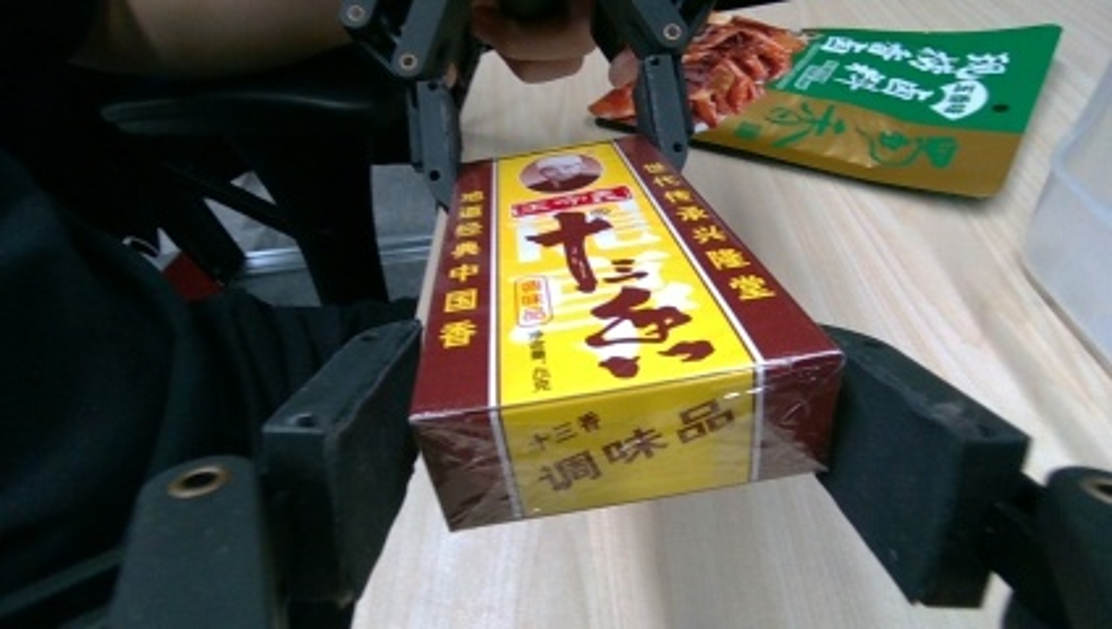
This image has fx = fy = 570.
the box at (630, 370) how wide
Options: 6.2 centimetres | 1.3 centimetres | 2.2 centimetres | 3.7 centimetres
6.2 centimetres
